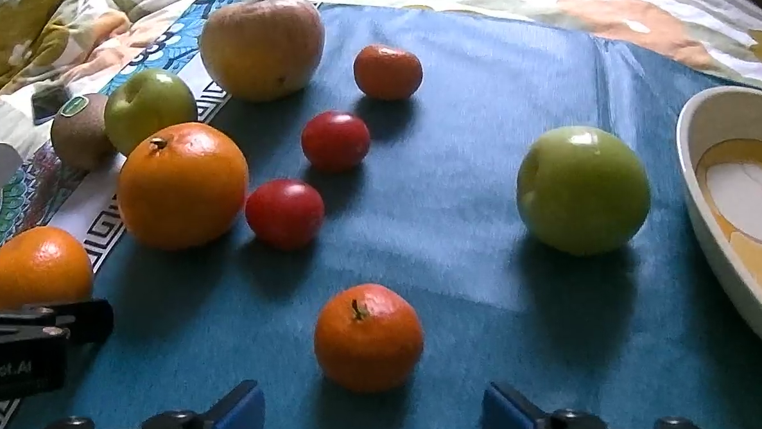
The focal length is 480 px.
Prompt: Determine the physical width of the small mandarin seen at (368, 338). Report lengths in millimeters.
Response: 36 millimeters

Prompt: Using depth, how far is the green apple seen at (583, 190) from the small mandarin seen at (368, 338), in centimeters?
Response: 9.4 centimeters

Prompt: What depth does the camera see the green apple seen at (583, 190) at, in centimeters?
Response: 16.1 centimeters

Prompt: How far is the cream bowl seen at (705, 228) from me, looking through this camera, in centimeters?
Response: 15.6 centimeters

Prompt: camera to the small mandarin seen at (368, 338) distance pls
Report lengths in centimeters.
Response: 14.8 centimeters

